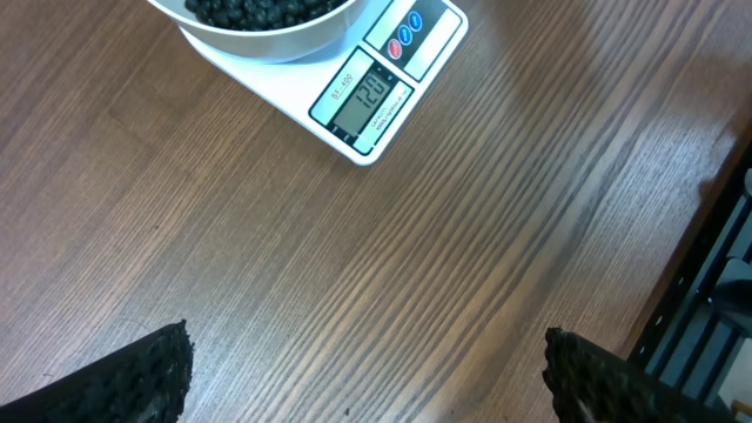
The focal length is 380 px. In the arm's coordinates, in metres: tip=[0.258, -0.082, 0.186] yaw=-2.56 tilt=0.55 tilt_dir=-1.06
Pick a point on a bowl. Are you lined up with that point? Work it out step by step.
Bowl: pixel (275, 46)
Where the gripper would land: (364, 281)
Offset right in the image ~ -0.054 m
Offset up in the image ~ 0.140 m
Image right, in the arm's axes = (cos(yaw), sin(yaw)) = (cos(-2.56), sin(-2.56)) = (-0.836, -0.549)
Image up, in the arm's axes = (-sin(yaw), cos(yaw)) = (0.549, -0.836)
Move = offset right * image right + offset up * image up = -0.054 * (-0.836, -0.549) + 0.140 * (0.549, -0.836) = (0.122, -0.087) m
New position = tip + move = (0.258, -0.082) + (0.122, -0.087) = (0.380, -0.169) m
Length of the move = sqrt(0.122**2 + (-0.087)**2) = 0.150 m
Lined up (within 0.02 m)? 0.150 >= 0.02, so no
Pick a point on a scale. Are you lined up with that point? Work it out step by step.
Scale: pixel (348, 89)
Where the gripper would land: (364, 281)
Offset right in the image ~ -0.015 m
Offset up in the image ~ 0.144 m
Image right, in the arm's axes = (cos(yaw), sin(yaw)) = (cos(-2.56), sin(-2.56)) = (-0.836, -0.549)
Image up, in the arm's axes = (-sin(yaw), cos(yaw)) = (0.549, -0.836)
Move = offset right * image right + offset up * image up = -0.015 * (-0.836, -0.549) + 0.144 * (0.549, -0.836) = (0.092, -0.112) m
New position = tip + move = (0.258, -0.082) + (0.092, -0.112) = (0.350, -0.194) m
Length of the move = sqrt(0.092**2 + (-0.112)**2) = 0.145 m
Lined up (within 0.02 m)? 0.145 >= 0.02, so no
